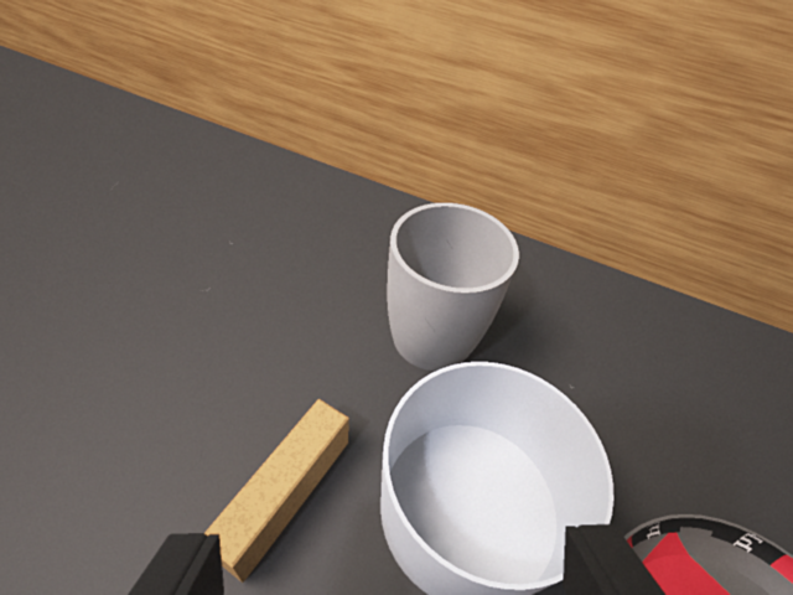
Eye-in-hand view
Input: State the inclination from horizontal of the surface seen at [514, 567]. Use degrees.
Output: 0°
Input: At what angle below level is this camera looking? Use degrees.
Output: 49°
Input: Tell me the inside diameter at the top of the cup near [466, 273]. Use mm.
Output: 49 mm
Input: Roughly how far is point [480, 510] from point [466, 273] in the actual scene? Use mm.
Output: 107 mm
